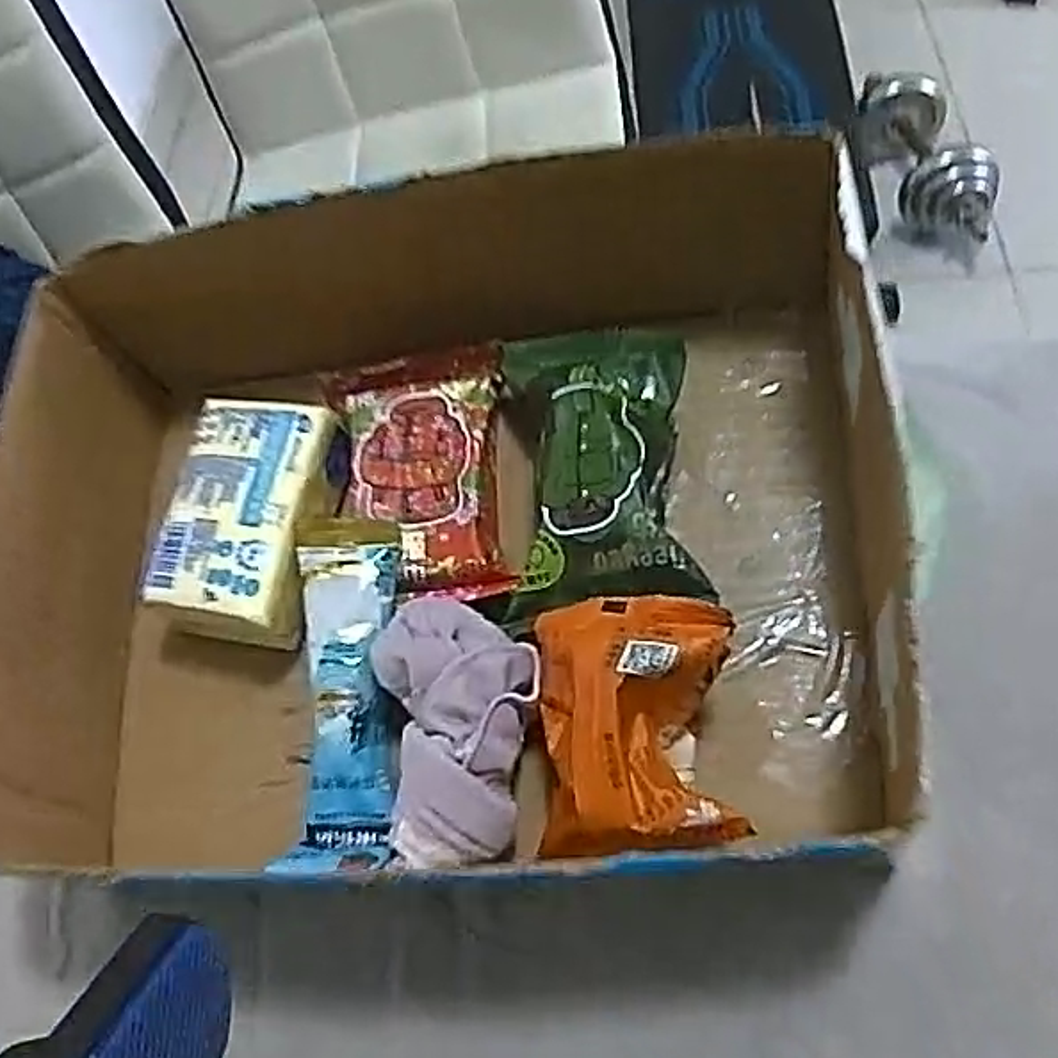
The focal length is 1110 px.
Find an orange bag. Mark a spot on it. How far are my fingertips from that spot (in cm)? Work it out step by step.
Where the fingertips would meet: pixel (689, 906), depth: about 12.9 cm
Orange bag: pixel (627, 722), depth: about 35.9 cm
Ahead = object depth - fingertip depth = 35.9 - 12.9 = 23.0 cm
Right of the fingertips: about -1.8 cm
Down from the fingertips: about 0.3 cm
Straight-line distance = sqrt(ahead^2 + right^2 + down^2) = sqrt(23.0^2 + (-1.8)^2 + 0.3^2) = 23.1 cm
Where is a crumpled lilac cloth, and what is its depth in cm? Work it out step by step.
Position in the image: (453, 731)
Edge pixels: (453, 601), (453, 868)
Span in the image = 868 - 601 = 267 px
Physical span: about 9.5 cm
Depth = focal length * physical span / span in the image = 1110 * 9.5 / 267 = 39.5 cm
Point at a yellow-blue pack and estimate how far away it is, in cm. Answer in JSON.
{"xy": [239, 544], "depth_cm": 40.1}
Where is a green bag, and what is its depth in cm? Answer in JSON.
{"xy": [601, 463], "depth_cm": 39.6}
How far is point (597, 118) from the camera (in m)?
0.951
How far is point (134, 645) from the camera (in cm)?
44.6
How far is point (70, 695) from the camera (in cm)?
40.0
